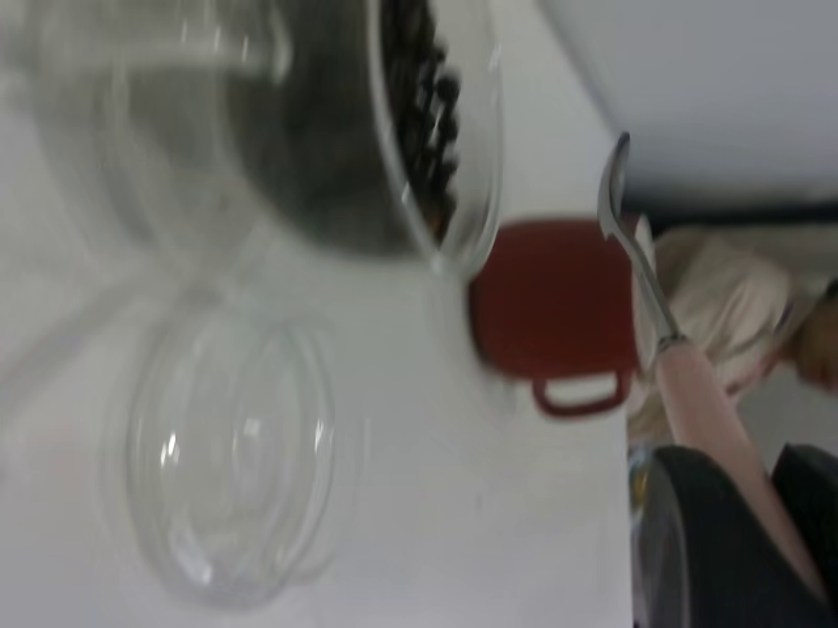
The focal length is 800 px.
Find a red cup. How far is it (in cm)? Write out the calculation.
Location: (551, 297)
Endpoints: (473, 326), (634, 313)
Apparent span = √((634 - 473)² + (326 - 313)²) = 162 px
True span ≈ 8.3 cm
Depth = focal length × true span / apparent span = 800 × 8.3 / 162 = 41.0 cm
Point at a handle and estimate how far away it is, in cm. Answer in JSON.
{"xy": [551, 408], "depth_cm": 47.3}
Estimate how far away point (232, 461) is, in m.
0.238
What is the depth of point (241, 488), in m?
0.241
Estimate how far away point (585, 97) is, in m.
0.766
